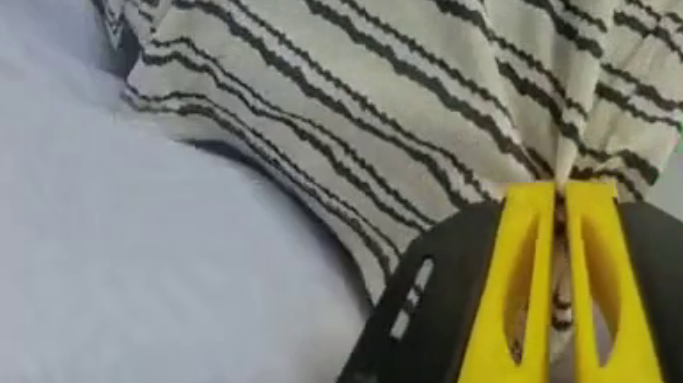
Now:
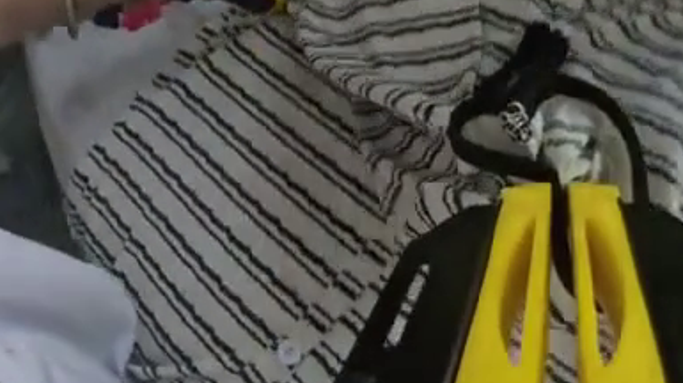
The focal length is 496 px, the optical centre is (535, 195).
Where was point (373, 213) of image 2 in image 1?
out of view
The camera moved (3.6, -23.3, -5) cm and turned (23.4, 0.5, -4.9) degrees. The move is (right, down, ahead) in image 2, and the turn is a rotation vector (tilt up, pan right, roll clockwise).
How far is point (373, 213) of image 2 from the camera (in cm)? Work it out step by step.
In image 1: out of view, so can't triangulate
Depth ≈ 36.7 cm
